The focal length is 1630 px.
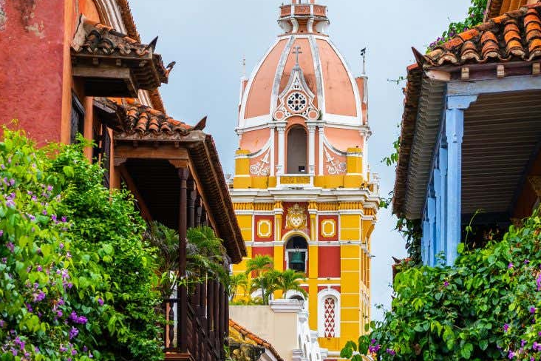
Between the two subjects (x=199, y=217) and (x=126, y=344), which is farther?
(x=199, y=217)

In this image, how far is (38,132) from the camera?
17010mm

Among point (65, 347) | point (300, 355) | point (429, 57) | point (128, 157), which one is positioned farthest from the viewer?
point (300, 355)

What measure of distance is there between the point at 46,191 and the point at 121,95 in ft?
16.6

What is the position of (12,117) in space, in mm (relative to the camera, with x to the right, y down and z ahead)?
(-2691, -659, 17033)

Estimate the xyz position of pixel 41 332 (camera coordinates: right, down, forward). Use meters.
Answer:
(-1.73, 1.15, 12.35)

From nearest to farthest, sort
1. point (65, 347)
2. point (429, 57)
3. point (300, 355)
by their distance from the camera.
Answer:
point (65, 347) < point (429, 57) < point (300, 355)

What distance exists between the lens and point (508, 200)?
22402 mm

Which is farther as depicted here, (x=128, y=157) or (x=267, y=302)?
(x=267, y=302)

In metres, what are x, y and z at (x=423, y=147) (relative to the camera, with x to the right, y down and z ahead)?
(1.79, -0.38, 18.97)

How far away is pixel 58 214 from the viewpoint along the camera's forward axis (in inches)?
567

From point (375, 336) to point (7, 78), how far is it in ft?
16.3

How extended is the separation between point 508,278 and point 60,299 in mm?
4018

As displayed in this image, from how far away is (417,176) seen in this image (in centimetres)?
2097

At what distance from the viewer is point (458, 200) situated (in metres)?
16.1

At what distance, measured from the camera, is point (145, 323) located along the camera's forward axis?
15318 mm

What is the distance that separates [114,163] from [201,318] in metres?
3.05

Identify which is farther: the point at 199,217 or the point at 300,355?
the point at 300,355

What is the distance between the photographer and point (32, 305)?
12458mm

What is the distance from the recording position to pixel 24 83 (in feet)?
56.4

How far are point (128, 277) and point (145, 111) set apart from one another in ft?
18.4

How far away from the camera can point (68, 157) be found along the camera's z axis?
14.9 metres

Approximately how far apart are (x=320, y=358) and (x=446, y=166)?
5796 cm
